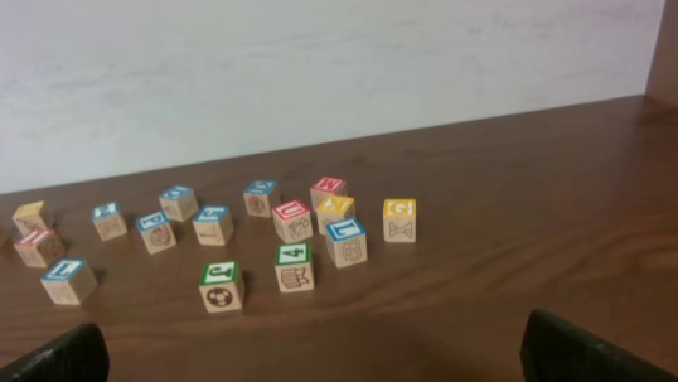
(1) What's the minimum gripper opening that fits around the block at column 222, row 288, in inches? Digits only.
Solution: 1.4
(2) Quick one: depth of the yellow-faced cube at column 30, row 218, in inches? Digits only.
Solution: 19.1
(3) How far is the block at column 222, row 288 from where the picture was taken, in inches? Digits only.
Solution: 13.1
